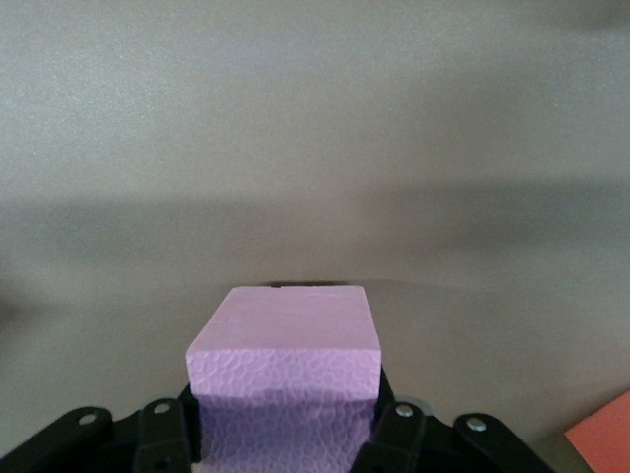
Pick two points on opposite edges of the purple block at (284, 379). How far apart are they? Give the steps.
Actual size ≈ 5.8 cm
Endpoints: (190, 379), (379, 379)
Size in the image = 379 - 190 = 189 px
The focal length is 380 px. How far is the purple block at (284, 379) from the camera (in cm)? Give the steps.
Depth = focal length × actual size / size in the image = 380 × 5.8 / 189 = 11.7 cm
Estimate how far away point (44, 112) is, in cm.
16.8
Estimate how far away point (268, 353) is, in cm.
11.3
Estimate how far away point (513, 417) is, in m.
0.21
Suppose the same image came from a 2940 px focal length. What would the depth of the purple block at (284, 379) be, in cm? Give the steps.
Depth = focal length × actual size / size in the image = 2940 × 5.8 / 189 = 90.2 cm
